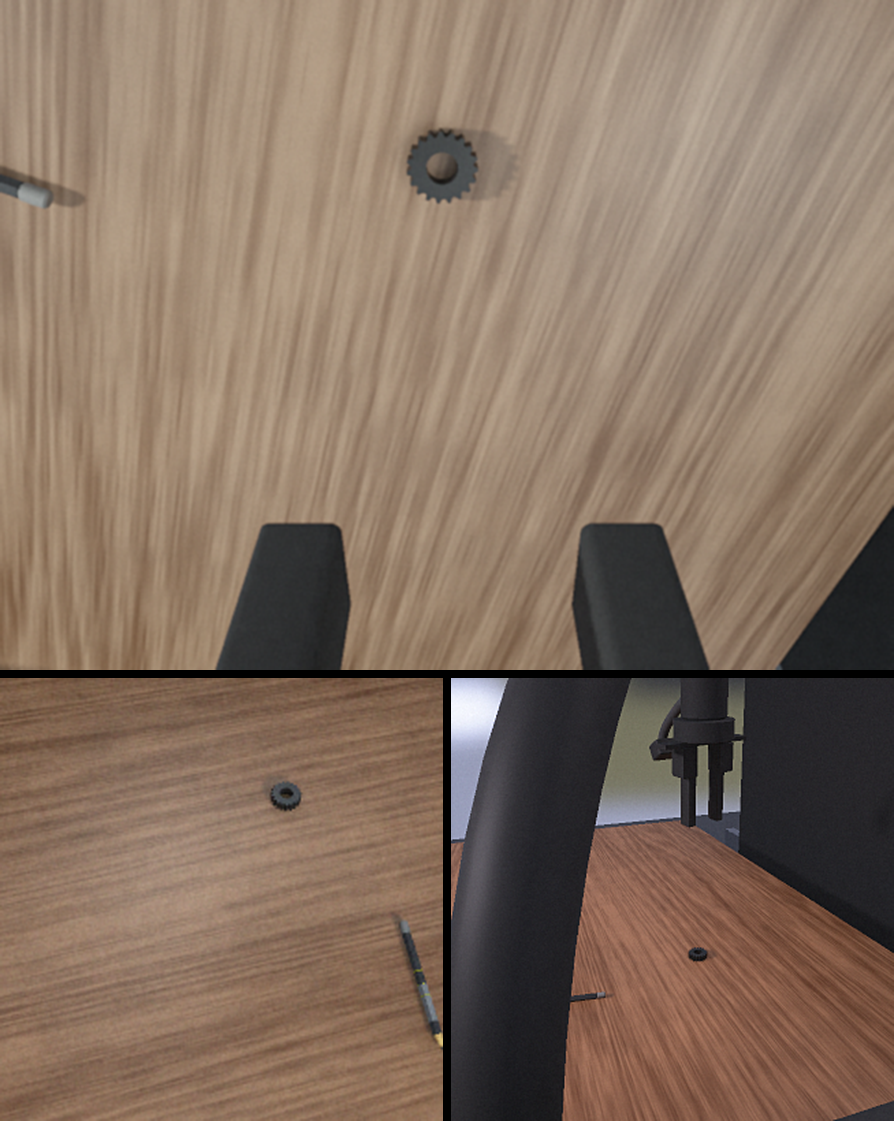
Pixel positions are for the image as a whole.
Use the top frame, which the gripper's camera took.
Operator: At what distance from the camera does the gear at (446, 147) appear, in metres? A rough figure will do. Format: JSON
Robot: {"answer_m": 0.29}
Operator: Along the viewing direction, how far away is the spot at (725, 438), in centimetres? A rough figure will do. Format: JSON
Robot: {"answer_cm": 38}
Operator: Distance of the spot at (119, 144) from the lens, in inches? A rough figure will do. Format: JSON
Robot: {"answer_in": 12}
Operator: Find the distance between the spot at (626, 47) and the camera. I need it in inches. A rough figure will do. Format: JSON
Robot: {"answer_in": 11}
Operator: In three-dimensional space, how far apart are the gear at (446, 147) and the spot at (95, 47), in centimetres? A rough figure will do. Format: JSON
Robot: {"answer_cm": 15}
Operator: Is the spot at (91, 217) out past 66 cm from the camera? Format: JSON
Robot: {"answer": false}
